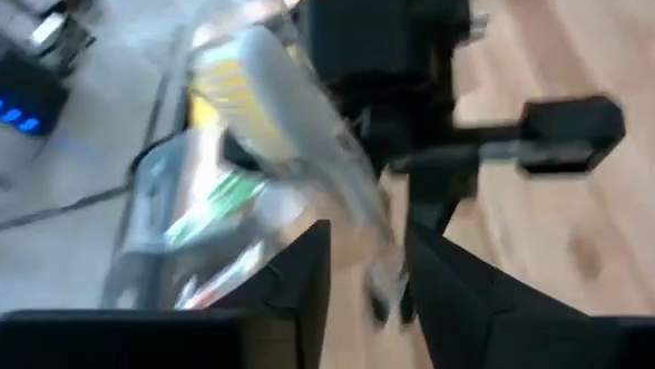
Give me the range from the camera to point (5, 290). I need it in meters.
2.234 m
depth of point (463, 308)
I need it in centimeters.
6.8 cm
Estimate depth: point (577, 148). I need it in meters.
0.156 m
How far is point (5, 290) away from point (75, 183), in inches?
29.0 in
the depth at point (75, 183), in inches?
97.3 in
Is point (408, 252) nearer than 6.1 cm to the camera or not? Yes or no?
no
